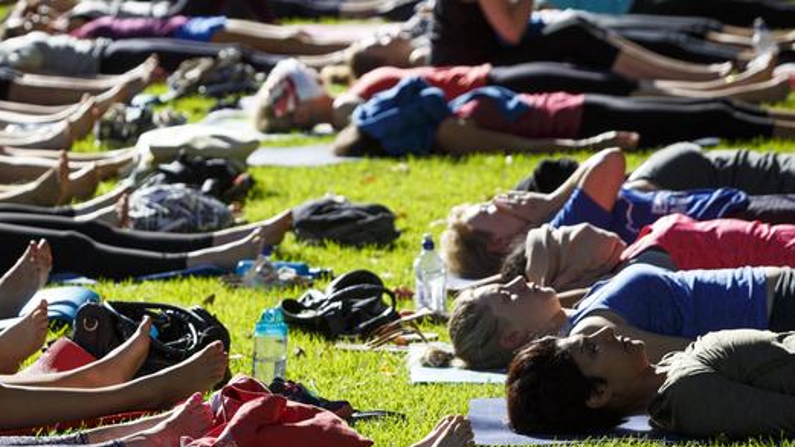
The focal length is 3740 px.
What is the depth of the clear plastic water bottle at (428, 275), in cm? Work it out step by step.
Endpoints: (429, 234), (428, 312)
True span ≈ 36.7 cm
Span in the image = √((429 − 428)² + (312 − 234)²) = 78 px
Distance = focal length × true span / span in the image = 3740 × 36.7 / 78 = 1759.7 cm
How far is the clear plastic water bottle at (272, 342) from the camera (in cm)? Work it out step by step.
Endpoints: (271, 307), (268, 386)
True span ≈ 31.0 cm
Span in the image = √((271 − 268)² + (386 − 307)²) = 79 px
Distance = focal length × true span / span in the image = 3740 × 31.0 / 79 = 1467.6 cm
